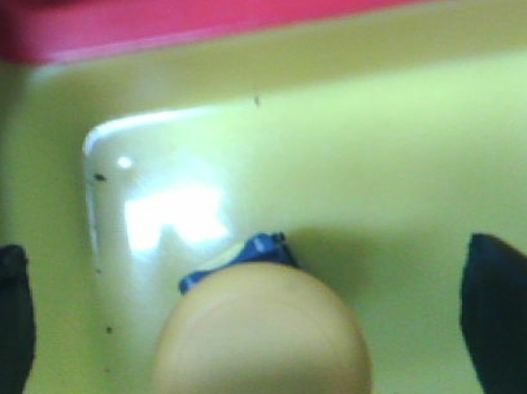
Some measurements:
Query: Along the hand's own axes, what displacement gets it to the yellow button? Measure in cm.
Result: 0.0 right, 0.5 down, 1.2 back
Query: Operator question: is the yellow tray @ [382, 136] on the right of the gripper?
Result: Yes.
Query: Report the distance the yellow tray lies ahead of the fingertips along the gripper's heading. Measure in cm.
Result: 7.5
